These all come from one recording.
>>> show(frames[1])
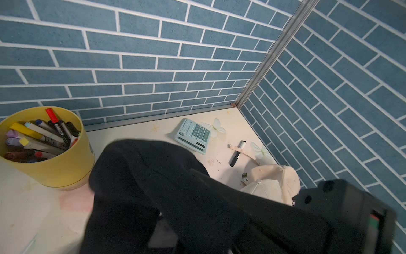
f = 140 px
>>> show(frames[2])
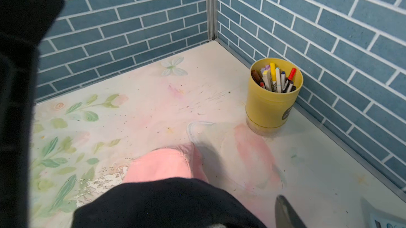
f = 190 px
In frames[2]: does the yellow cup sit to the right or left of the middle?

right

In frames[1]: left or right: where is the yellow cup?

left

